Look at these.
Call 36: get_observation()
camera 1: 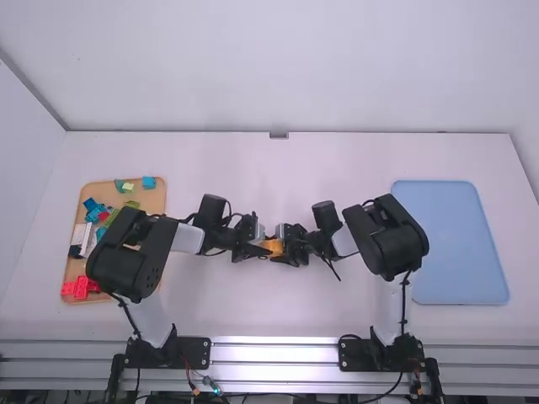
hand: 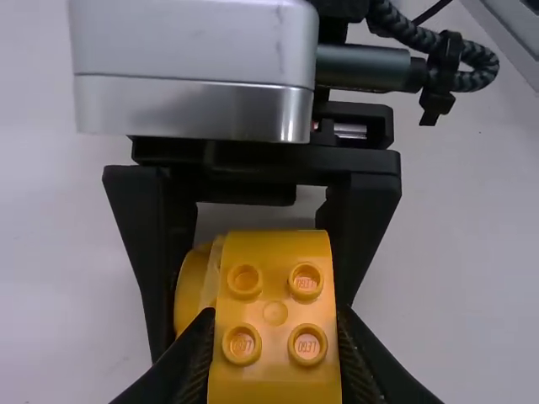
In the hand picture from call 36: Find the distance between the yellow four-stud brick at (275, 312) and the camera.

0.087 metres

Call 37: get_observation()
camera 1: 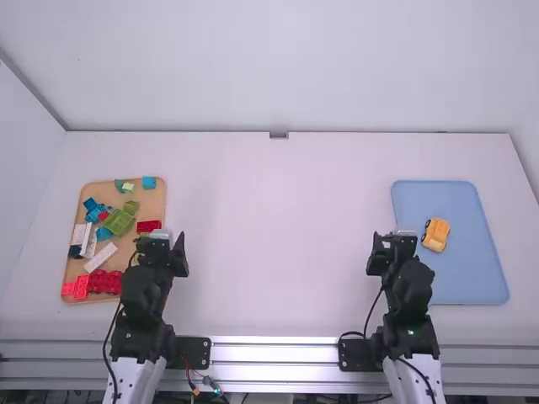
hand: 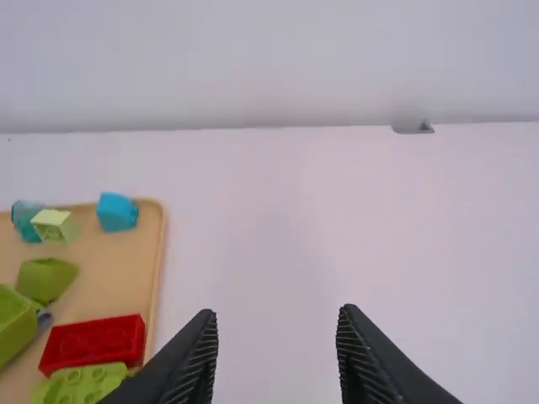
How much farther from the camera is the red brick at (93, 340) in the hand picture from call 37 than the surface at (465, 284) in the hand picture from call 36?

0.069 metres

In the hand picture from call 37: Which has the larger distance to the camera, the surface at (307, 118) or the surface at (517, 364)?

the surface at (307, 118)

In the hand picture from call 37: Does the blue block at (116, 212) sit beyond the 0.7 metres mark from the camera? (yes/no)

no

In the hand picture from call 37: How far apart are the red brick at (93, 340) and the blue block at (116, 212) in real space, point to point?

0.141 metres

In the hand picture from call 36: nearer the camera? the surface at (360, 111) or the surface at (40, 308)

the surface at (360, 111)

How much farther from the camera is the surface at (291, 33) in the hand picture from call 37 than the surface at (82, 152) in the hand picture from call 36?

0.261 metres

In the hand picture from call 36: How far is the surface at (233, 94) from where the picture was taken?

0.060 metres

